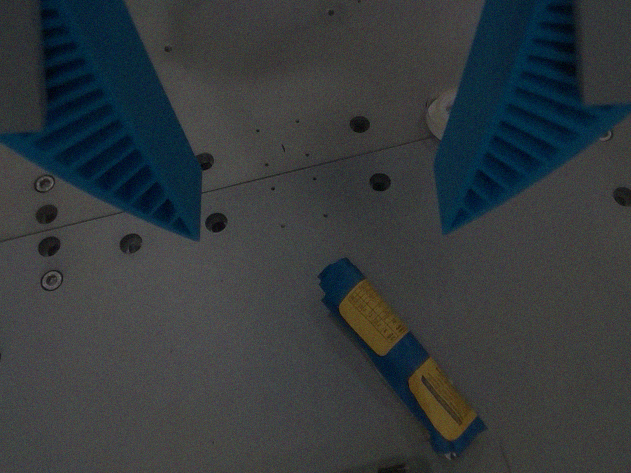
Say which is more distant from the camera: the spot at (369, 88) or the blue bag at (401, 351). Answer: spot at (369, 88)
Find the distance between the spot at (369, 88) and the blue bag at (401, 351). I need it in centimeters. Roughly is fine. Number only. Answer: 25
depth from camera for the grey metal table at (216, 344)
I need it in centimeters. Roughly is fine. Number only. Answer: 45
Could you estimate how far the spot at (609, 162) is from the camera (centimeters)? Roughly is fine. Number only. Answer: 50
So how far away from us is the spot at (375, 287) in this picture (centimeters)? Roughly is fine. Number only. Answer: 46
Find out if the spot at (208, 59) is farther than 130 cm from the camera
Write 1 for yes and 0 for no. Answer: 0
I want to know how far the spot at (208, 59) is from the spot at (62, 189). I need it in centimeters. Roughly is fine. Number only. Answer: 18
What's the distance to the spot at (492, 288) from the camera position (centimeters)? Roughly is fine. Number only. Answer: 46
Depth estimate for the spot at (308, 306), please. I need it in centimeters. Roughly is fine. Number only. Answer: 46
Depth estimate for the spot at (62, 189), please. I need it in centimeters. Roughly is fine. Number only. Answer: 51
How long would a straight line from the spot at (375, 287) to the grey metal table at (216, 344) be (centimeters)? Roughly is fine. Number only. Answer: 13
